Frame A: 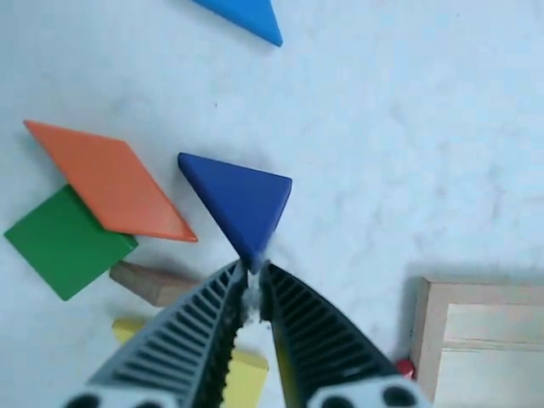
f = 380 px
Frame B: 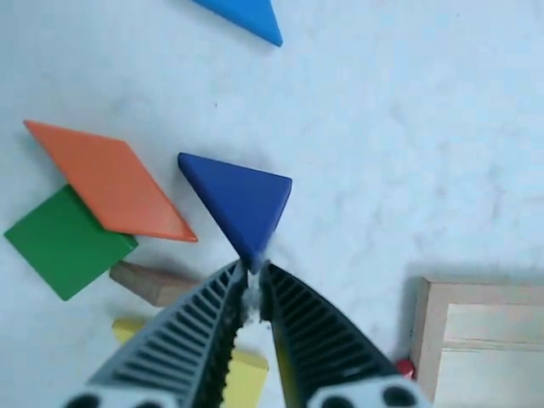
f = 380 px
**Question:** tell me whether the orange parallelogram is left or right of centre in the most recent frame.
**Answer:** left

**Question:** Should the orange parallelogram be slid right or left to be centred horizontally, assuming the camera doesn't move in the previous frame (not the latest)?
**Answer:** right

